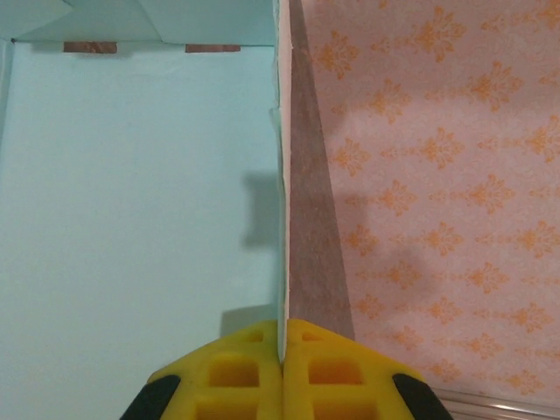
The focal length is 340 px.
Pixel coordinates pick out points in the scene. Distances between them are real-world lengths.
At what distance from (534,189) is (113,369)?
519mm

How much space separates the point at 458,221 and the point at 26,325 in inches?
20.43

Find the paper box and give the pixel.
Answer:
(140, 201)

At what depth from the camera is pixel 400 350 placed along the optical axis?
0.648m

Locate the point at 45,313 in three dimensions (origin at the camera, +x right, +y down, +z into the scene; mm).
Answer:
(-73, 33, 104)

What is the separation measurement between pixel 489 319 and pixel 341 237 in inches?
10.83

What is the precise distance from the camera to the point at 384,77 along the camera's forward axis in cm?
44.5

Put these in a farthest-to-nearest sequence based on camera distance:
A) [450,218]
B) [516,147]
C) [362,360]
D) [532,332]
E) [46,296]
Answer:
1. [532,332]
2. [450,218]
3. [516,147]
4. [46,296]
5. [362,360]

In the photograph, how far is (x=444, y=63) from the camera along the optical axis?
0.417 m

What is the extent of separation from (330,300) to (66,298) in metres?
0.443

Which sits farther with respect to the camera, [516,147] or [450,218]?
[450,218]

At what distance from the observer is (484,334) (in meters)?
0.571

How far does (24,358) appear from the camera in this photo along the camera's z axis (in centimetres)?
10.3

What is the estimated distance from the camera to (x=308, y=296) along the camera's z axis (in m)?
0.423

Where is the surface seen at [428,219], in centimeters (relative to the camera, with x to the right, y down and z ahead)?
(21.8, 1.8, 51.3)

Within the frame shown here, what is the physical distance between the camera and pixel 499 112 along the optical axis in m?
0.421

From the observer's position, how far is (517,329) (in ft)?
1.788

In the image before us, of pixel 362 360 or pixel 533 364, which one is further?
pixel 533 364
